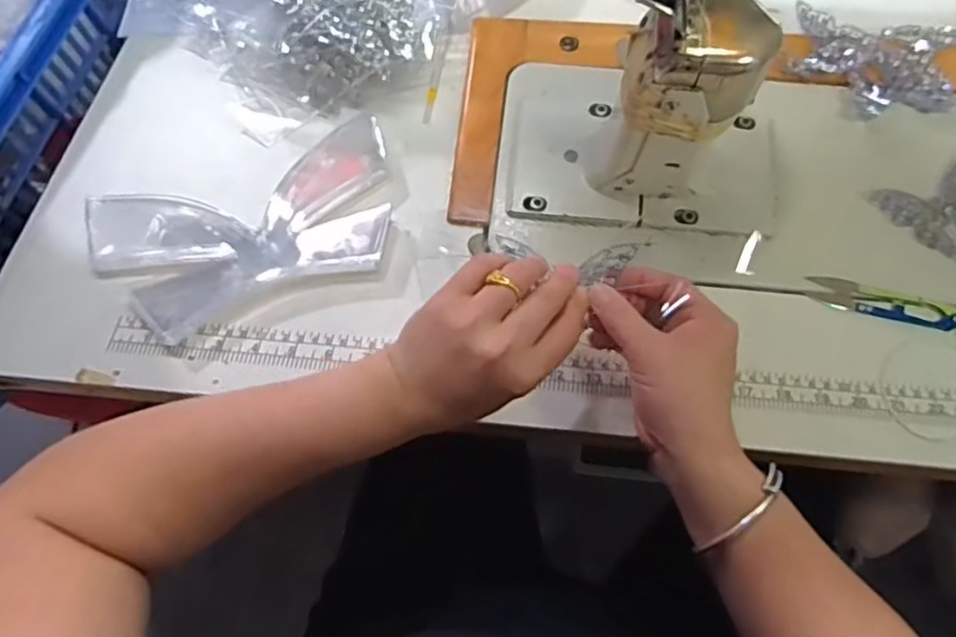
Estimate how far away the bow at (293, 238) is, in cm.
48.5
